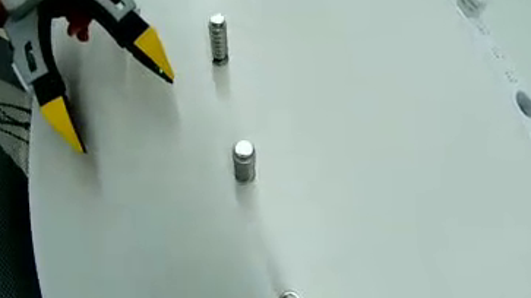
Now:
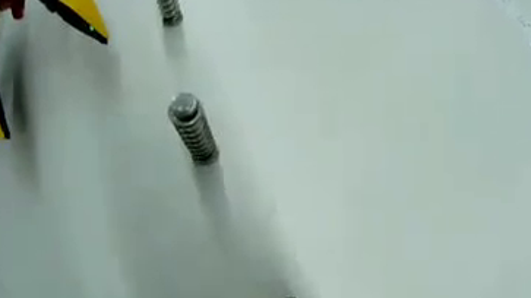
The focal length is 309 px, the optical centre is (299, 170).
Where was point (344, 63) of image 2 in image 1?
[352, 115]
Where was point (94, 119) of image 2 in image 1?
[152, 137]
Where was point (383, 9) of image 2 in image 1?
[389, 67]
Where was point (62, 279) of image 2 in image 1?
[119, 263]
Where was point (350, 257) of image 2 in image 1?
[342, 262]
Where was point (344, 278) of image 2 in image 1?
[337, 276]
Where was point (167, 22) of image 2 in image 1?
[216, 62]
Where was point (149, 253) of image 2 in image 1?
[197, 248]
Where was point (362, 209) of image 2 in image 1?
[354, 229]
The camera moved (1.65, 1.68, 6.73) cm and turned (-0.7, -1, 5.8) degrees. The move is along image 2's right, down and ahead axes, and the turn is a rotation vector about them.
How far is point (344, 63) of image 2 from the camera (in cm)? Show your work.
In image 1: (352, 115)
Lens distortion: too large to triangulate
Depth by eye ≈ 20.8 cm
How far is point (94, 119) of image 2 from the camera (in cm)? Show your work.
In image 1: (152, 137)
Lens distortion: too large to triangulate
Depth by eye ≈ 17.4 cm
